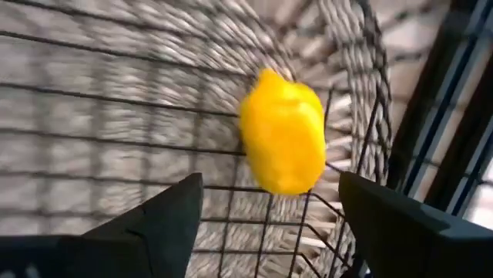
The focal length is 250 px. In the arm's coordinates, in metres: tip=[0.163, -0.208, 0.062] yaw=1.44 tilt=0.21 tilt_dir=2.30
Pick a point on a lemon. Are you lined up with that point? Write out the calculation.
Lemon: pixel (284, 142)
Where the gripper would land: (265, 165)
Error right in the picture ≈ 0.008 m
Error up in the picture ≈ 0.013 m
Picture right, in the arm's axes = (cos(yaw), sin(yaw)) = (cos(1.44), sin(1.44)) = (0.130, 0.991)
Picture up, in the arm's axes = (-sin(yaw), cos(yaw)) = (-0.991, 0.130)
Move = error right · picture right + error up · picture up = 0.008 · (0.130, 0.991) + 0.013 · (-0.991, 0.130) = (-0.012, 0.010) m
New position = tip + move = (0.163, -0.208) + (-0.012, 0.010) = (0.151, -0.198) m
Distance to move = √((-0.012)² + 0.010²) = 0.016 m
Lined up (within 0.02 m)? 0.016 < 0.02, so yes
